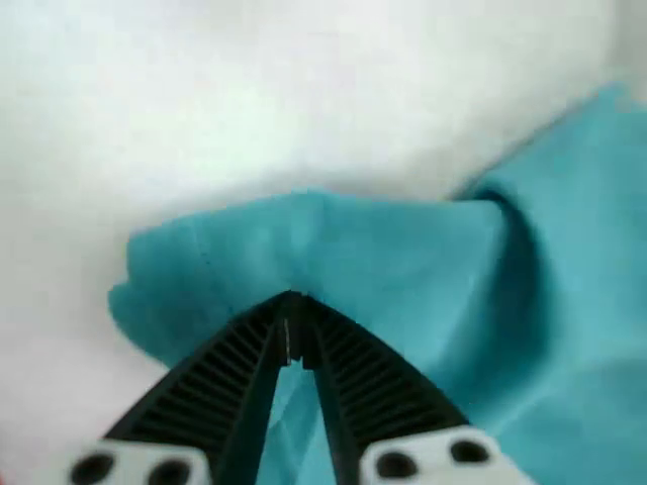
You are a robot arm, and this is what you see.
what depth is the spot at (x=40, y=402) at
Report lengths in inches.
The camera is 6.3 inches from the spot at (x=40, y=402).
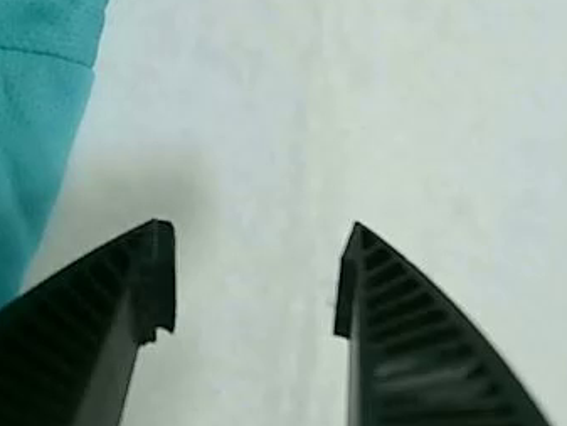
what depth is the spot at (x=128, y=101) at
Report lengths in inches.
The camera is 5.9 inches from the spot at (x=128, y=101).
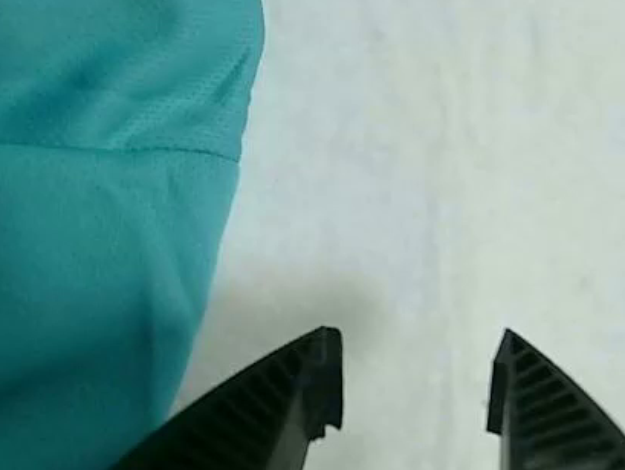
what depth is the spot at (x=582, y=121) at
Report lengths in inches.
The camera is 6.8 inches from the spot at (x=582, y=121).
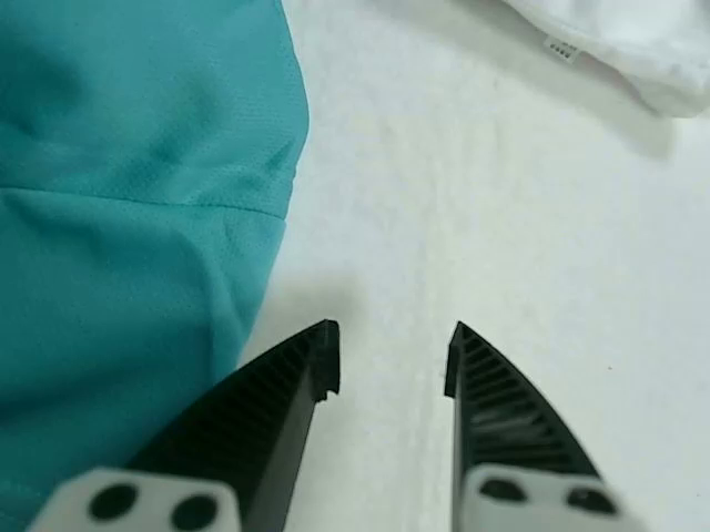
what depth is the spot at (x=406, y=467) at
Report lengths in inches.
The camera is 5.9 inches from the spot at (x=406, y=467).
